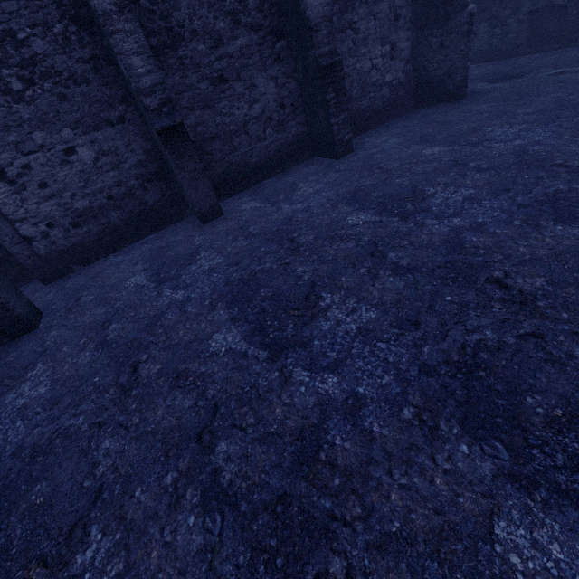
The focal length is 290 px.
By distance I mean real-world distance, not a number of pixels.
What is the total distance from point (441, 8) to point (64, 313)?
1287 cm

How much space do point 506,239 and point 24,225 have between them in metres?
9.35

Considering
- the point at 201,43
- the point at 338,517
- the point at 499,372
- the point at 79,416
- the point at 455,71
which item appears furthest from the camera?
the point at 455,71

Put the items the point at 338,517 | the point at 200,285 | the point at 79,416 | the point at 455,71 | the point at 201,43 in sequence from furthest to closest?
the point at 455,71 → the point at 201,43 → the point at 200,285 → the point at 79,416 → the point at 338,517

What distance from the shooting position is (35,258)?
6.94m

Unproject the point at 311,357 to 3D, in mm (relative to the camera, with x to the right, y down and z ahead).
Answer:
(250, 770, 3266)

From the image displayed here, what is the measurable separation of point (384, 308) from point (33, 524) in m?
4.13

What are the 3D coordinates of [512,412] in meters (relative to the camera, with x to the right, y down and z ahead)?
(1.77, 0.98, 2.30)

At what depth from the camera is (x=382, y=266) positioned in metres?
4.15

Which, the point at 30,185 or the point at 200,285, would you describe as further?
the point at 30,185

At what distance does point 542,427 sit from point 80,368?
17.9ft

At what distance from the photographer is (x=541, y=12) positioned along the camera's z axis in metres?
11.4

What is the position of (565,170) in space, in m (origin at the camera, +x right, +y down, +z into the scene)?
(4.50, -1.94, 4.72)

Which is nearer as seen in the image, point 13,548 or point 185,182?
point 13,548

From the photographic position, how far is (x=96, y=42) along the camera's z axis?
5.91 m

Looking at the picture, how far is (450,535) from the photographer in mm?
1874

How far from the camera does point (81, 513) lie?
8.68 feet

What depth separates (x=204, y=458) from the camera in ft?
8.93

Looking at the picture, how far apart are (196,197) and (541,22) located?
1549 cm

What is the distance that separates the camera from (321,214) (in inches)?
236

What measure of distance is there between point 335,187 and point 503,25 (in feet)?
42.1

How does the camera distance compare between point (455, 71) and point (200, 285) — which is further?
point (455, 71)

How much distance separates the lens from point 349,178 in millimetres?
7082
